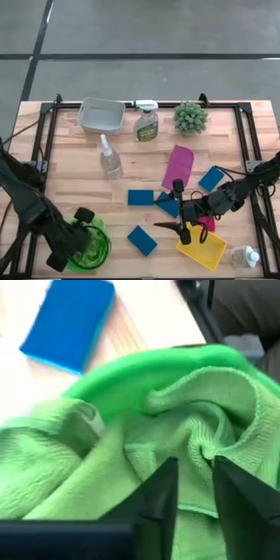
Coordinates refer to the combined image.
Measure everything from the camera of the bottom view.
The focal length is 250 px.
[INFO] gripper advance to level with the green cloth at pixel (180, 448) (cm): 4.4
